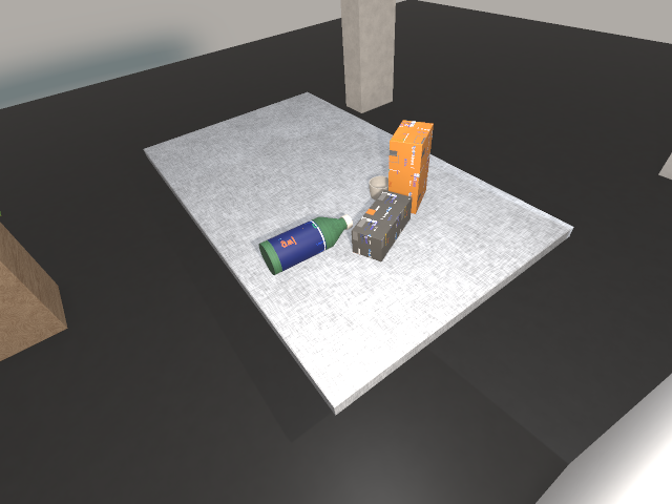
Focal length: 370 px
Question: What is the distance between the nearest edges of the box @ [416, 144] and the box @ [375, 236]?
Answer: 1.2 cm

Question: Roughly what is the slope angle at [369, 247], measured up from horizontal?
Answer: 90 degrees

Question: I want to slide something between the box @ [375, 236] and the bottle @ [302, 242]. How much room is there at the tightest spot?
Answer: 2.0 cm

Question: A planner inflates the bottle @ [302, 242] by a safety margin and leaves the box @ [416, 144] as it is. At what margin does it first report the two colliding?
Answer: 11.5 cm

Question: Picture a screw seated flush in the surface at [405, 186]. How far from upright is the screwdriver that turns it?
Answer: 90 degrees

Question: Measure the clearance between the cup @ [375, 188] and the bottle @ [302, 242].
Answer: 11.8 cm

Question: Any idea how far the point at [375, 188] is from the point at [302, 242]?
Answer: 24.4 cm

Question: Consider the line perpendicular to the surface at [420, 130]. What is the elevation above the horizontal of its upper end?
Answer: 90 degrees

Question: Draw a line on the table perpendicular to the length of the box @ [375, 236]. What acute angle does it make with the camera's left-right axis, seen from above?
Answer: 34 degrees

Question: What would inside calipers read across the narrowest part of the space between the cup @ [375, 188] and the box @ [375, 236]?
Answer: 3.5 cm

